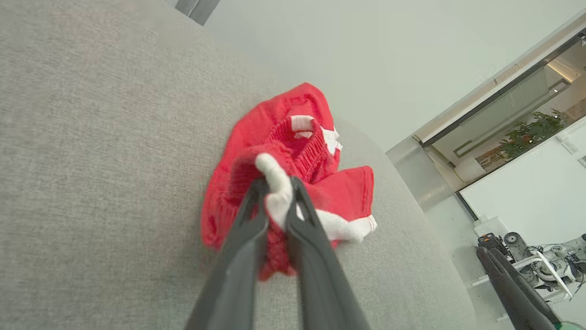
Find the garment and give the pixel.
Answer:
(297, 145)

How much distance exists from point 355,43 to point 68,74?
2.655ft

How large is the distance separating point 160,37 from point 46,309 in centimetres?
25.7

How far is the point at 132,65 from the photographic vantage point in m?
0.216

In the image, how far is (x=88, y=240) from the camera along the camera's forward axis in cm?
12.8

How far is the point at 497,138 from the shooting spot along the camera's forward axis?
3930mm

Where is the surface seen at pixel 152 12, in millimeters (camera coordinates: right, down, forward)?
(-155, -168, 297)

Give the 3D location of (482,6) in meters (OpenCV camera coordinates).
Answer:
(0.568, -0.474, 0.876)

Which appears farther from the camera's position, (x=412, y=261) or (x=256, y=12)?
(x=256, y=12)

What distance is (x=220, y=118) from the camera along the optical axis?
26.1cm

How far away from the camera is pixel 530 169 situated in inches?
127.39

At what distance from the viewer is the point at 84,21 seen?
0.207 metres

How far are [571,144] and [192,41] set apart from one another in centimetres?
407.6

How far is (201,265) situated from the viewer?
16.6cm

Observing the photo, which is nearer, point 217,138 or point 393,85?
point 217,138

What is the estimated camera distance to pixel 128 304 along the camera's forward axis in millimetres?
128

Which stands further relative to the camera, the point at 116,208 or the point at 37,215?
the point at 116,208

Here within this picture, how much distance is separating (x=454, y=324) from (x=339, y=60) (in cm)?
71.9
